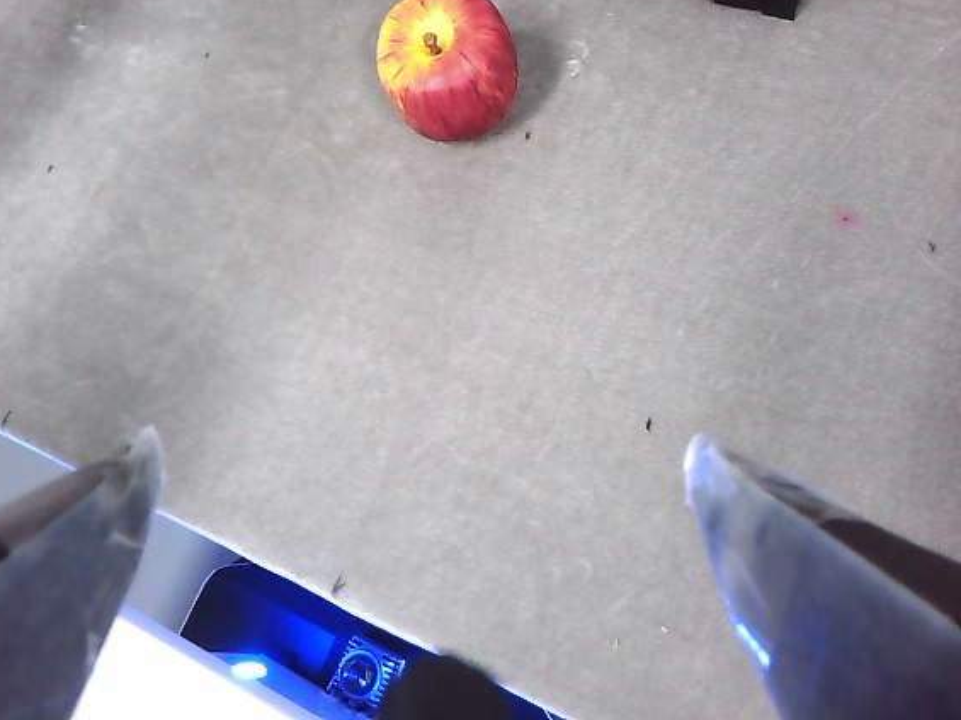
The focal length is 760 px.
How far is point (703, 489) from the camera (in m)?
0.125
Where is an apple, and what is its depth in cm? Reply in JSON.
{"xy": [444, 51], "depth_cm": 36.9}
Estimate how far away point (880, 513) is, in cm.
32.0
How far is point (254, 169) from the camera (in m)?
0.446
